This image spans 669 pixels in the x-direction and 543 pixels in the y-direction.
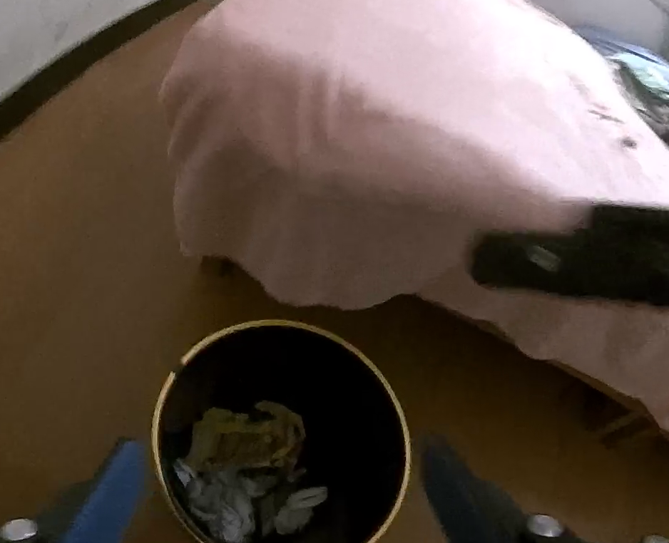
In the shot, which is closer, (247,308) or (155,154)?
(247,308)

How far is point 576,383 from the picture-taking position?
91.0cm

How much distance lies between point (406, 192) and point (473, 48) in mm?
509

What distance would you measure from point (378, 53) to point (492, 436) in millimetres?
661

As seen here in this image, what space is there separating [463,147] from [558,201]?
0.117m

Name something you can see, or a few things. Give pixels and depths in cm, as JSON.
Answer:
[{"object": "yellowish wad", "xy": [254, 435], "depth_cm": 53.0}, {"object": "pink cover", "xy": [390, 135], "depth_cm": 40.4}]

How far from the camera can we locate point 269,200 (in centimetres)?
44.0

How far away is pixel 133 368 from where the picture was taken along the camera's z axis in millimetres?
579

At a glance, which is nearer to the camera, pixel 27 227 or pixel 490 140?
pixel 490 140

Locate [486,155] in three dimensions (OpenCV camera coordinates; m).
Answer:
(0.157, -0.121, 0.422)

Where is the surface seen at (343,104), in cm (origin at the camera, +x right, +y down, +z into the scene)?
(1.2, -16.2, 40.5)

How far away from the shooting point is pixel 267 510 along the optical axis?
478mm

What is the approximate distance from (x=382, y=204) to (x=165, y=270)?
43.7 cm

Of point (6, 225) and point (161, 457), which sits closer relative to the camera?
point (161, 457)

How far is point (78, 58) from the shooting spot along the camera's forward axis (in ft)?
3.013

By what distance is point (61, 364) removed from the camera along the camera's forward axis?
538 millimetres

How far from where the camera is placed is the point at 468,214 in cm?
41.4

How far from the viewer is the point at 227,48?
40.3cm
